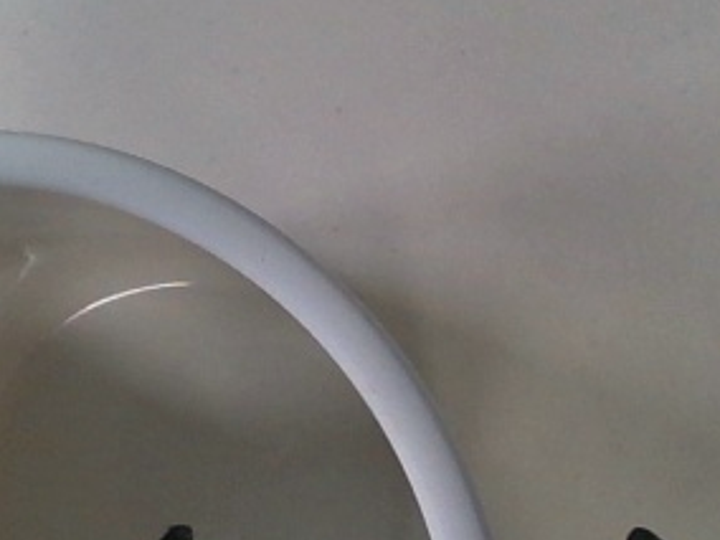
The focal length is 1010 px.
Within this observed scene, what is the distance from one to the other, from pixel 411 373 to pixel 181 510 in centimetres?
9.7

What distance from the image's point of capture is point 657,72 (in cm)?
17.1

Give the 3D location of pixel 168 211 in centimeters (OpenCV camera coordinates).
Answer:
(-1.6, -0.5, 8.5)

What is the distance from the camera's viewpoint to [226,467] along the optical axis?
0.169 meters

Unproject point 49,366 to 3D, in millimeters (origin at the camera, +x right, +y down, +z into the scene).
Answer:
(-54, 17, 173)

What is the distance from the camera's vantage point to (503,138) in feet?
0.565

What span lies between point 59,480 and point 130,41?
0.254ft

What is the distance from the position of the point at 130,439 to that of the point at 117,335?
1.8cm

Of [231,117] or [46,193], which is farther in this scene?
[231,117]

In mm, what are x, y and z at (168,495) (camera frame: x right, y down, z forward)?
(-33, 38, 169)

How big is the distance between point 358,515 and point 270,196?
56mm

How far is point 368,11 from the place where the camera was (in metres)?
0.175

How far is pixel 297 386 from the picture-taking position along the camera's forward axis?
17.0 cm

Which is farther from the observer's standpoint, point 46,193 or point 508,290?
point 508,290

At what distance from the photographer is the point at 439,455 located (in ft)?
0.268

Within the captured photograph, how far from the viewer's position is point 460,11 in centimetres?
17.4

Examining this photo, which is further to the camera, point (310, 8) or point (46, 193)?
point (310, 8)

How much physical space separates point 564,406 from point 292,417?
1.78 inches

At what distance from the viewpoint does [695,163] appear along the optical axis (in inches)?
6.68

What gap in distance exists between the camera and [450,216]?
0.172m

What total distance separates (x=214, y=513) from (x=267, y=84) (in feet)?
0.242
